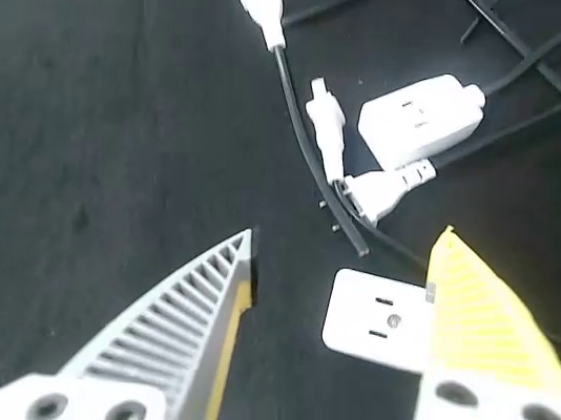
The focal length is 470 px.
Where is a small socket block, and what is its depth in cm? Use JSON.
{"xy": [377, 319], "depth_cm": 16.9}
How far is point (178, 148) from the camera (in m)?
0.229
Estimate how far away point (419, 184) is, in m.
0.207
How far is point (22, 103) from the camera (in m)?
0.251
